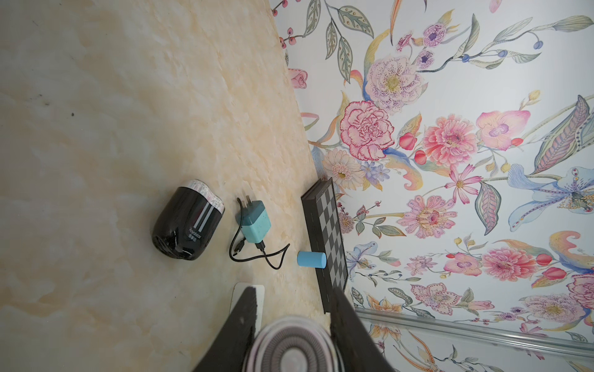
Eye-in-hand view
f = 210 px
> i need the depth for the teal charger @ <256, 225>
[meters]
0.293 m
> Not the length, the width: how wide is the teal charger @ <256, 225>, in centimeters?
4.3 cm
